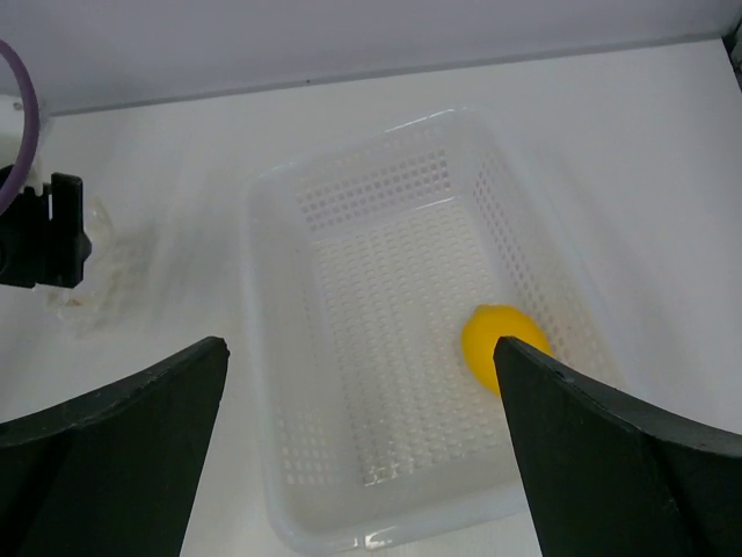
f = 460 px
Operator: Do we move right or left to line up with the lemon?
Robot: right
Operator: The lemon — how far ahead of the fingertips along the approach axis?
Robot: roughly 14.5 cm
